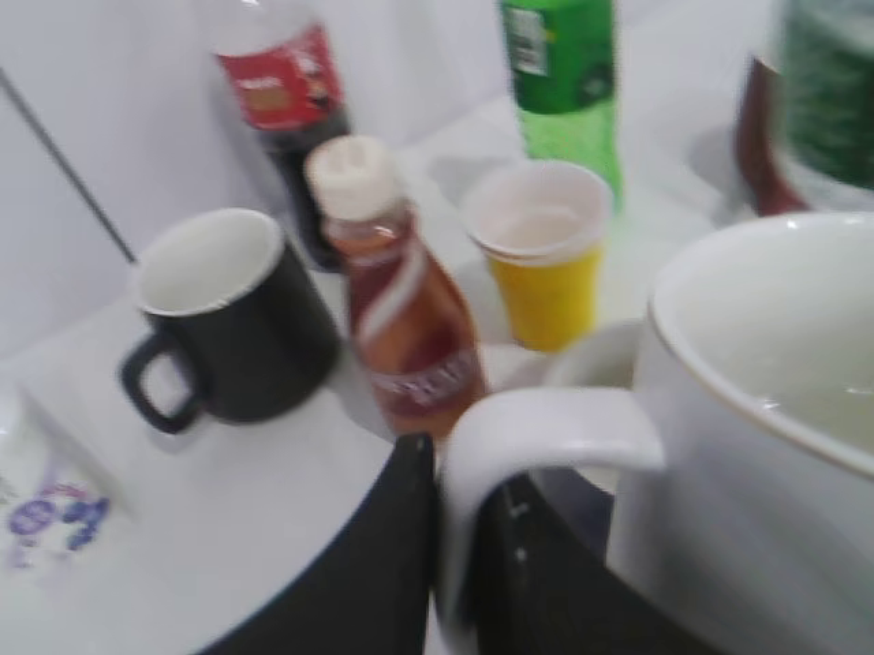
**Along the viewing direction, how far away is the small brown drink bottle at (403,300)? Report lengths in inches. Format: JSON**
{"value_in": 10.8}

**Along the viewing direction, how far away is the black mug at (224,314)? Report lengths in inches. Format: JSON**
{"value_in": 12.8}

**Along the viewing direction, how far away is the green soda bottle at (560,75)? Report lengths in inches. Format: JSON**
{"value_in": 13.7}

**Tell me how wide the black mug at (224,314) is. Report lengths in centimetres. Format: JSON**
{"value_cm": 10.5}

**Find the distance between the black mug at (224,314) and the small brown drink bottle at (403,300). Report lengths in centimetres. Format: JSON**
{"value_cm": 10.1}

